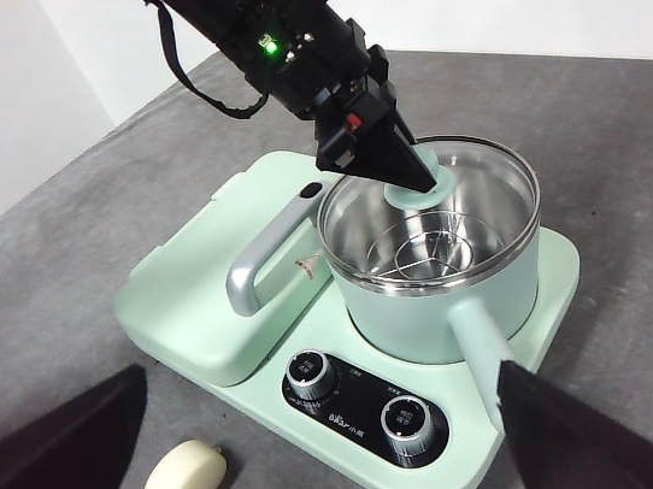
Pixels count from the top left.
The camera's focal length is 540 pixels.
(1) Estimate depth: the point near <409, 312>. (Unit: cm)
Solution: About 35.8 centimetres.
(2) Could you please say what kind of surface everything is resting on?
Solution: Everything is resting on a flat, dark grey surface.
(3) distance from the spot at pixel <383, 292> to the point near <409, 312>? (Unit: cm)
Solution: About 2.3 centimetres, straight-line.
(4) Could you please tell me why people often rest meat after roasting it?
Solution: Resting helps the meat hold on to its juices when it is sliced.
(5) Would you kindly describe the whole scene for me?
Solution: A black robotic arm with a green light reaches over a pale green cooking appliance that has a pot with a clear lid and two control knobs. To the left of the pot is a section with a large curved handle, and a pale, rounded object lies near the bottom edge. Dark, blurry shapes show at the bottom corners.
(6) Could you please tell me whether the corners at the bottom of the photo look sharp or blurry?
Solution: The dark shapes in the bottom corners look blurry.
